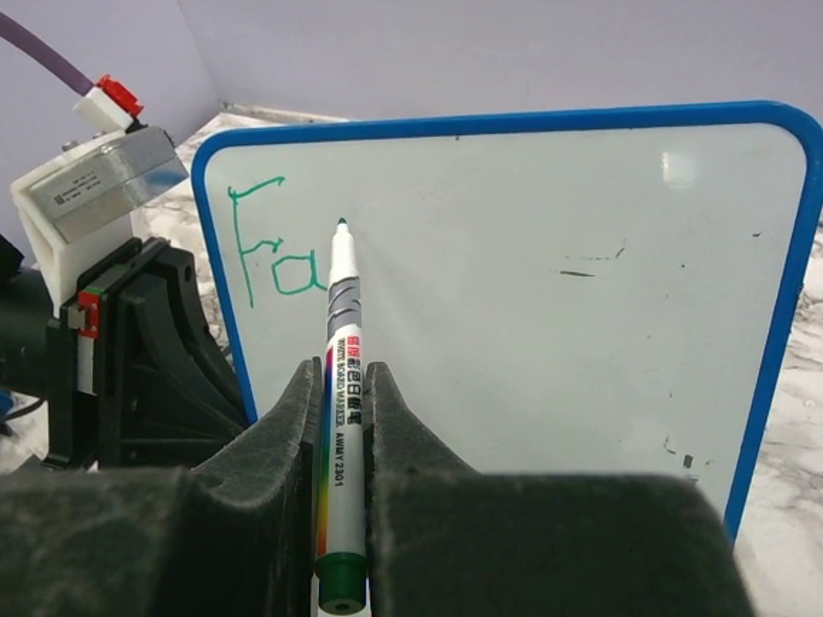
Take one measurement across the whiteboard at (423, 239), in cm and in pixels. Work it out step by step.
True size ≈ 21.4 cm
Edges: (194, 184), (789, 327)
Size in the image = √((789 - 194)² + (327 - 184)²) = 612 px
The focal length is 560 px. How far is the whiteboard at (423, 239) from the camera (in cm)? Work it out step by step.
Distance = focal length · true size / size in the image = 560 · 21.4 / 612 = 19.6 cm
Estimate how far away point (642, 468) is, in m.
0.217
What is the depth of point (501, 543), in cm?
3.2
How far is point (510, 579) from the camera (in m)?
0.031
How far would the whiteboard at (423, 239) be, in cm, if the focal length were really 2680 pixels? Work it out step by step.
Distance = focal length · true size / size in the image = 2680 · 21.4 / 612 = 93.7 cm
